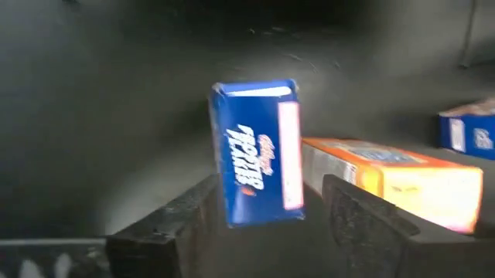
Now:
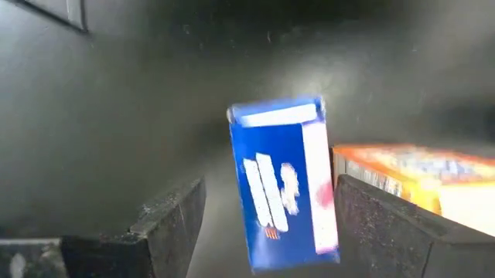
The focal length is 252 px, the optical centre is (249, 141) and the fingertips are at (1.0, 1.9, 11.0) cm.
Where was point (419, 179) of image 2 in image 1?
[371, 162]
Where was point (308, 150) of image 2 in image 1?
[281, 125]
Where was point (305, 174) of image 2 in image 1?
[279, 142]
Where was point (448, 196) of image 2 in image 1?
[391, 173]
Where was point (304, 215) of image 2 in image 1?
[276, 177]
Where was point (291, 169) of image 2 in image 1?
[267, 138]
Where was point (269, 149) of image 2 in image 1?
[250, 121]
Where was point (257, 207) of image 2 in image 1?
[238, 168]
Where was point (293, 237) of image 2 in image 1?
[267, 195]
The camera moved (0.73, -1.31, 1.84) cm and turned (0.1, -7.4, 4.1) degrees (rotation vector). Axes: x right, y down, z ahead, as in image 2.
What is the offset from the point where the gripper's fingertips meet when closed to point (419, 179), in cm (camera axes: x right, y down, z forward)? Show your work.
Same point in image 1: (371, 162)
Lens distortion: small
Corrected for the turn = (371, 162) rotated by (-0.1, 7.4, -4.1) degrees = (415, 153)
Disparity in y = 153 − 179 = -26 px
Pixels from centre = 153 − 141 = 12 px
Depth = (focal length × move down − pixels from centre × move ahead) ÷ disparity = (252 × (-1.31) − 12 × 1.84) ÷ (-26) = (-330.12 − 22.08) ÷ (-26) = -352.2 ÷ (-26) = 13.5 cm
Right of the camera = (x − centre x) × depth ÷ focal length = (419 − 249) × 13.5 ÷ 252 = 9.1 cm
Down from the camera = (y − centre y) × depth ÷ focal length = (179 − 141) × 13.5 ÷ 252 = 2.0 cm
From the fingertips = (right, down, depth) − fingertips = (9.1, 2.0, 13.5) − (1.0, 1.9, 11.0) = (8.1, 0.1, 2.5) cm
Between the fingers? no
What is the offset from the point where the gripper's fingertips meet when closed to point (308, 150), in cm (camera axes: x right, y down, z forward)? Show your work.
Same point in image 1: (281, 125)
Lens distortion: small
Corrected for the turn = (281, 125) rotated by (-0.1, 7.4, -4.1) degrees = (314, 122)
Disparity in y = 122 − 150 = -28 px
Pixels from centre = 122 − 141 = -19 px
Depth = (focal length × move down − pixels from centre × move ahead) ÷ disparity = (252 × (-1.31) − (-19) × 1.84) ÷ (-28) = (-330.12 − (-34.96)) ÷ (-28) = -295.16 ÷ (-28) = 10.5 cm
Right of the camera = (x − centre x) × depth ÷ focal length = (308 − 249) × 10.5 ÷ 252 = 2.5 cm
Down from the camera = (y − centre y) × depth ÷ focal length = (150 − 141) × 10.5 ÷ 252 = 0.4 cm
From the fingertips = (right, down, depth) − fingertips = (2.5, 0.4, 10.5) − (1.0, 1.9, 11.0) = (1.5, -1.5, -0.5) cm
Between the fingers? maybe
